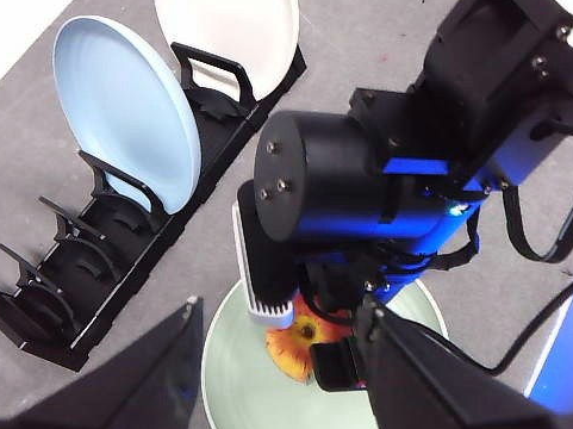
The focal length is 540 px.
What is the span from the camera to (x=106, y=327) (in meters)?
0.53

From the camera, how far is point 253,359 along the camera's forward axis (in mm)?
473

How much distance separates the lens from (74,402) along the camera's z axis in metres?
0.08

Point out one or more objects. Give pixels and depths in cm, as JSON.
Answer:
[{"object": "blue plate", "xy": [124, 111], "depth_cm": 55.0}]

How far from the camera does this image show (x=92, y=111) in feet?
1.88

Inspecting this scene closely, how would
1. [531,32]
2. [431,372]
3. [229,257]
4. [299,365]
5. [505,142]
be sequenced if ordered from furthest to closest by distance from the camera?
[229,257] > [299,365] > [505,142] > [531,32] > [431,372]

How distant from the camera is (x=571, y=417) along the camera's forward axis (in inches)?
2.29

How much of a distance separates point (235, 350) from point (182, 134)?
198 millimetres

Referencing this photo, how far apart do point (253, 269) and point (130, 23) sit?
60.5cm

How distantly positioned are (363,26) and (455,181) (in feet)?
1.48

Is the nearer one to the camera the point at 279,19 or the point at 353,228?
the point at 353,228

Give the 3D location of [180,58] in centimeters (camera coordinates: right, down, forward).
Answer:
(-12.1, -17.8, 61.7)

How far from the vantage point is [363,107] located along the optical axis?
0.733ft

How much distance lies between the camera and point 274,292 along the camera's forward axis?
0.28 metres

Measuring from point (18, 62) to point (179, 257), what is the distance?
0.48 meters

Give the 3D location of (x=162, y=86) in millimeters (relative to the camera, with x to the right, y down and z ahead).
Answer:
(-108, -112, 471)

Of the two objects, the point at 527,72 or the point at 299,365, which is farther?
the point at 299,365

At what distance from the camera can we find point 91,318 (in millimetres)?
519
